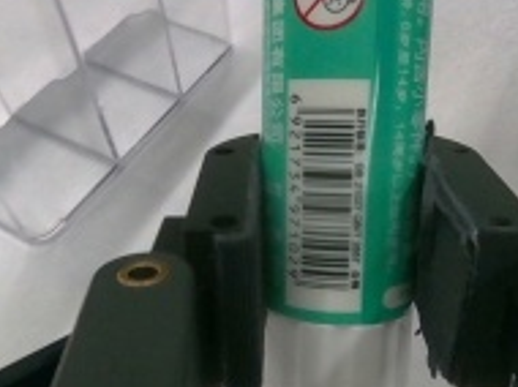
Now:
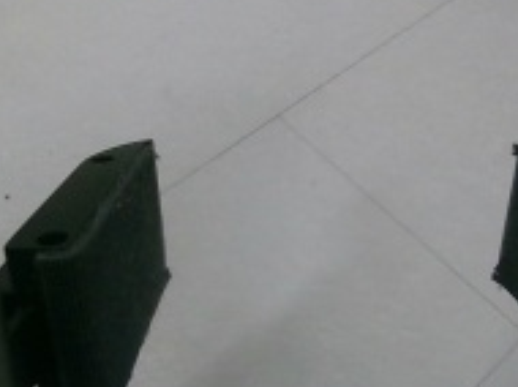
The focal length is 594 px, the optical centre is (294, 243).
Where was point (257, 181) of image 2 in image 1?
out of view
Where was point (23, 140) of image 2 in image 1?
out of view
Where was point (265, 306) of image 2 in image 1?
out of view
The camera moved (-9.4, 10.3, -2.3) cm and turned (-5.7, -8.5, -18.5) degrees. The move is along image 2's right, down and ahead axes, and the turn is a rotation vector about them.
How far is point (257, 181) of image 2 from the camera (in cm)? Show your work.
Same point in image 1: out of view, so can't triangulate
Depth by eye ≈ 16.5 cm
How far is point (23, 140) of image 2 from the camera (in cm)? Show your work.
Same point in image 1: out of view, so can't triangulate
Depth by eye ≈ 16.9 cm
